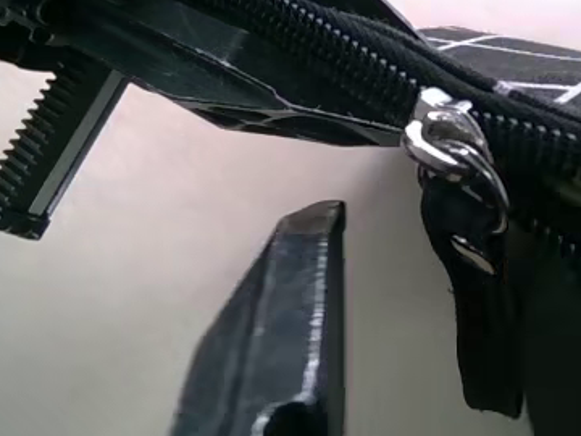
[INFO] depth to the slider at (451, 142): 7.4 cm
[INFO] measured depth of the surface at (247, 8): 9.2 cm
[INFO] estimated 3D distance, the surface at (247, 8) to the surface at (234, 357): 5.2 cm
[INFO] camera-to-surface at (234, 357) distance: 6.4 cm
